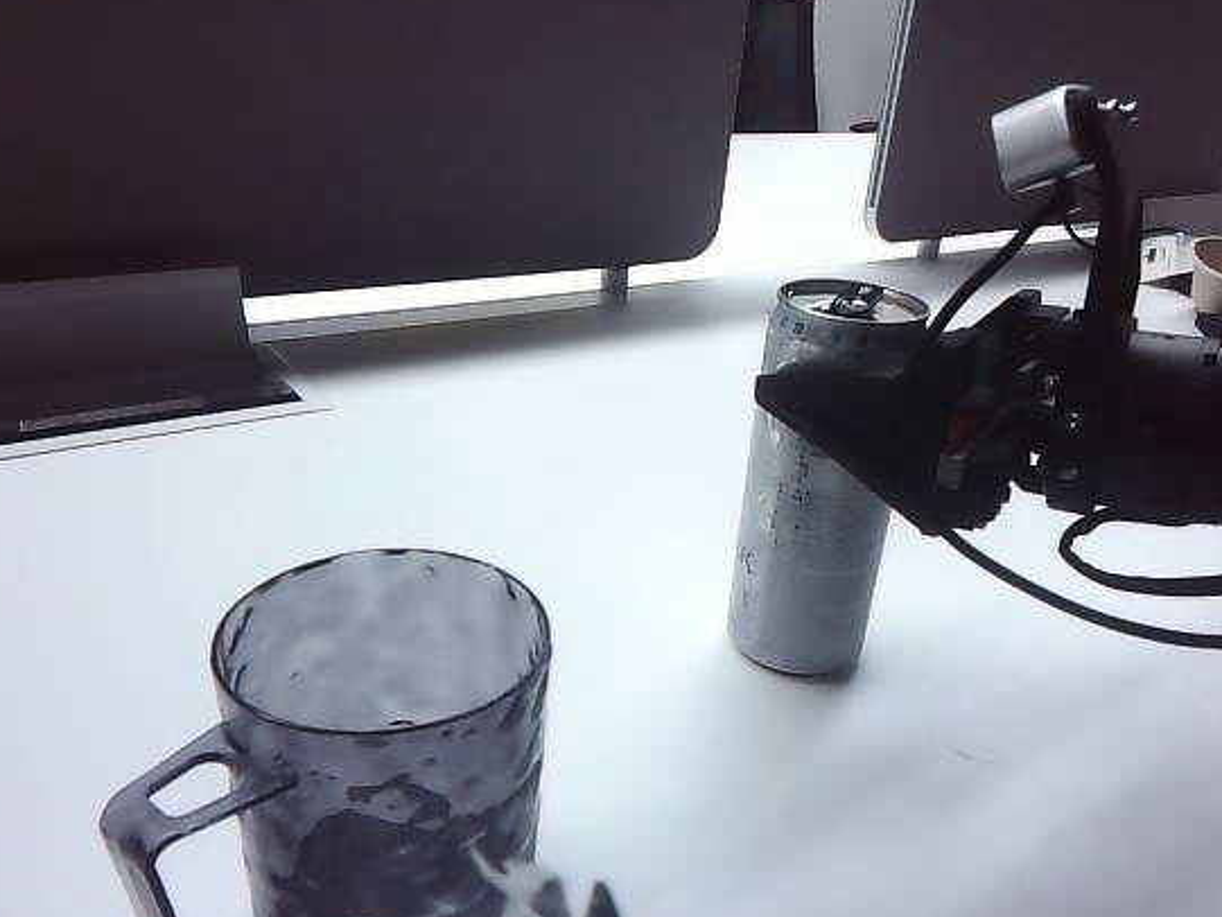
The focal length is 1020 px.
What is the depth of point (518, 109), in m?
0.718
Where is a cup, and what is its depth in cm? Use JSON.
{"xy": [376, 674], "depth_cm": 28.4}
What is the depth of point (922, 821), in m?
0.339
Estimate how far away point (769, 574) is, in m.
0.388
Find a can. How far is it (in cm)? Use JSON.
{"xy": [814, 527], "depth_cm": 37.1}
